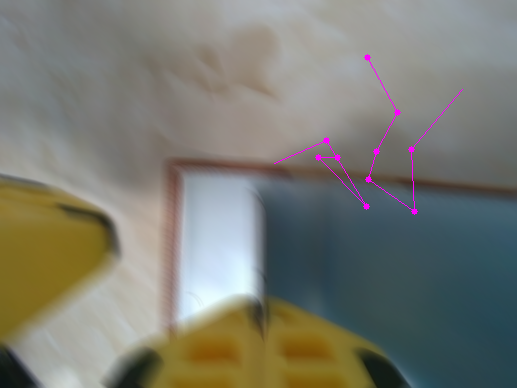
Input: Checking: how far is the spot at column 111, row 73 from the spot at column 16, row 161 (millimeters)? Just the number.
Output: 151
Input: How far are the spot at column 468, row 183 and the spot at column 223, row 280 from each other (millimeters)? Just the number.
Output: 101
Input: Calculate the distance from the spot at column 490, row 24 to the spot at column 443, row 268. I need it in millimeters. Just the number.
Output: 68
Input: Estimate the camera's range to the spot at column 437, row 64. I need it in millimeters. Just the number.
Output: 90
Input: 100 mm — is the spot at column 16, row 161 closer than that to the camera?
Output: No
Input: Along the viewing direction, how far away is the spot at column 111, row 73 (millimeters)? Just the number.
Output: 175
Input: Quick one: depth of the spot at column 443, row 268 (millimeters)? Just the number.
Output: 94
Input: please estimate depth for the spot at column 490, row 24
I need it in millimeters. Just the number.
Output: 82
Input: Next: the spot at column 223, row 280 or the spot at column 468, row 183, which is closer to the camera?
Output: spot at column 468, row 183
